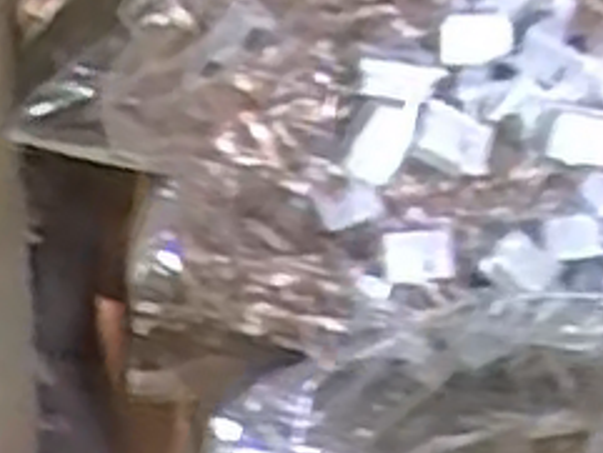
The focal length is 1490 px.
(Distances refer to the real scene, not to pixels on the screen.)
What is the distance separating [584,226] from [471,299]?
0.048m

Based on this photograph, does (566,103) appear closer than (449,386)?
Yes

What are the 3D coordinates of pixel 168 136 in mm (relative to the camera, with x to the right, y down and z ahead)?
(-46, -31, 520)

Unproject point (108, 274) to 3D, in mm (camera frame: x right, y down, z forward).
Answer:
(-186, 46, 1432)

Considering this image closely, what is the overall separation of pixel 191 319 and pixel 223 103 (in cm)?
11.6

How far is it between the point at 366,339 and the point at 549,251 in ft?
0.244

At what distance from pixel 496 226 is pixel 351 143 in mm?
68

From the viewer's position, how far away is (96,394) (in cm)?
149.4

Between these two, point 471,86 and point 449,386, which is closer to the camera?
point 471,86

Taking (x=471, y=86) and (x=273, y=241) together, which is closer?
(x=471, y=86)

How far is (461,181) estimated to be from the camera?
0.504 metres

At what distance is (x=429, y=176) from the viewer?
1.637 ft

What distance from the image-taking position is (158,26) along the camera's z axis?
0.545m

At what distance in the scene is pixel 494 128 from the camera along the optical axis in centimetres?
49.2

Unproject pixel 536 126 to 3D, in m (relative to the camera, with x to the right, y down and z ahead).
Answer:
(0.077, -0.033, 0.492)

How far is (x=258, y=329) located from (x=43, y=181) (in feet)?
2.699

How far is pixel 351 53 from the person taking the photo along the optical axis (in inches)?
19.08

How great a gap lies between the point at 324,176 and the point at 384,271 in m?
0.056

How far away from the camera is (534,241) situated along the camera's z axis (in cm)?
53.5

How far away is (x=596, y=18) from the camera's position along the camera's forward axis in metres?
0.490

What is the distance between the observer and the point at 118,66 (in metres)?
0.555
